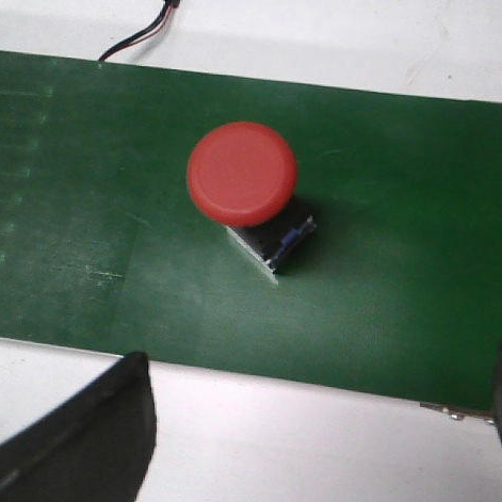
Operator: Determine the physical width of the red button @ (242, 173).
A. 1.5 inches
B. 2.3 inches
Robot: A. 1.5 inches
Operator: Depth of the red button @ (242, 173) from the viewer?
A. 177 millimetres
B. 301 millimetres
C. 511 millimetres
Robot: A. 177 millimetres
